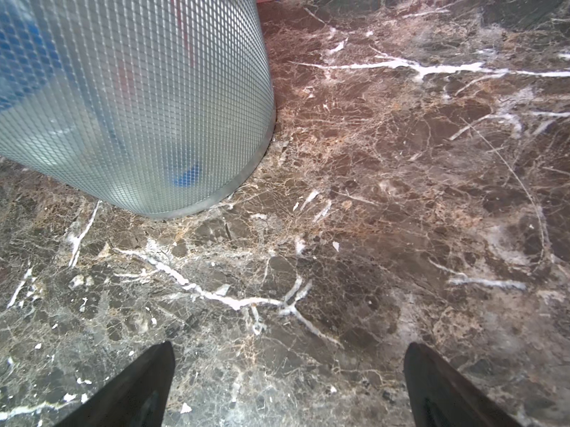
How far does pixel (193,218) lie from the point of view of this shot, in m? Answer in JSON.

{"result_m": 0.237}

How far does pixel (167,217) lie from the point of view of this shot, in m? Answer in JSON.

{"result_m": 0.237}

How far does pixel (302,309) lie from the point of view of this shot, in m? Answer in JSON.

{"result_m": 0.187}

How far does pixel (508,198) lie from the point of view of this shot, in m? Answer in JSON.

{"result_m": 0.186}

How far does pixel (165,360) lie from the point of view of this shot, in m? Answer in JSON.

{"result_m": 0.089}

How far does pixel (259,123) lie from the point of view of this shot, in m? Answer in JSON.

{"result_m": 0.222}

